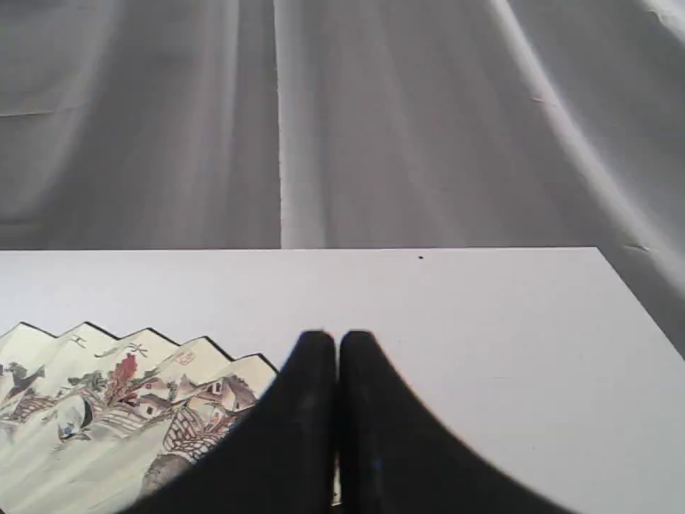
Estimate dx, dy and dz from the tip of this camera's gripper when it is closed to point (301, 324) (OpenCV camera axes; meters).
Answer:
(-0.035, 0.037, 0.452)

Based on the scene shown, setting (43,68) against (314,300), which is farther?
(43,68)

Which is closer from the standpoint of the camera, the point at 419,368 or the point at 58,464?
the point at 58,464

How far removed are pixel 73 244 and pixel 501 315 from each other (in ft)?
3.452

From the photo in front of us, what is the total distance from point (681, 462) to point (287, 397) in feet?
1.336

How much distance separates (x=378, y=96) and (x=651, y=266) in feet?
2.124

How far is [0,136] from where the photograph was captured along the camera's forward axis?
1.277 meters

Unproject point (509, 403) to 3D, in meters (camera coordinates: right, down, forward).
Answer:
(0.120, 0.104, 0.471)

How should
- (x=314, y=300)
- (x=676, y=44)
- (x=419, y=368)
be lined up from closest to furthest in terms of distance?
(x=419, y=368), (x=314, y=300), (x=676, y=44)

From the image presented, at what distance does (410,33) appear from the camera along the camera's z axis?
1100mm

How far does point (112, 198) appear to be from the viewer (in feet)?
4.235

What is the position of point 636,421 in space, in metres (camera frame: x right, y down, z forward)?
(0.200, 0.111, 0.450)

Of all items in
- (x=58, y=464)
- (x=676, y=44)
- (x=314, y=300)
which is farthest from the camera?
(x=676, y=44)

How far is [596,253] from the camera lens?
0.677 meters

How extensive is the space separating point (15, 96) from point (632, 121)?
1169 millimetres

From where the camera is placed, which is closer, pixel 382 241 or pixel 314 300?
pixel 314 300

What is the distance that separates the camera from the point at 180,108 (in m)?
1.191

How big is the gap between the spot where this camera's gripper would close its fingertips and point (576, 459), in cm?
34.9

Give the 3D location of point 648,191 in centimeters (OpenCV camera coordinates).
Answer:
(58.5, -12.5, 123.8)

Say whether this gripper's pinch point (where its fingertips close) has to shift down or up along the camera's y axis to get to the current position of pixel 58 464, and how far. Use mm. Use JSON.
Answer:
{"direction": "down", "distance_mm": 107}

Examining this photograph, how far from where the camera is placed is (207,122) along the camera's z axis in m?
1.191

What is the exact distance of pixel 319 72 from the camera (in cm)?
113.2

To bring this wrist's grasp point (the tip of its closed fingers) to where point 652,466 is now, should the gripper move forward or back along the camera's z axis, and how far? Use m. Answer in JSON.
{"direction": "forward", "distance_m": 0.291}

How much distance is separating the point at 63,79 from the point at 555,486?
114.4cm

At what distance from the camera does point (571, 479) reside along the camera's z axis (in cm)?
40.5

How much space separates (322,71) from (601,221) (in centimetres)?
60.9

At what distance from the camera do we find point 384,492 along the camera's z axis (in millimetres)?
65
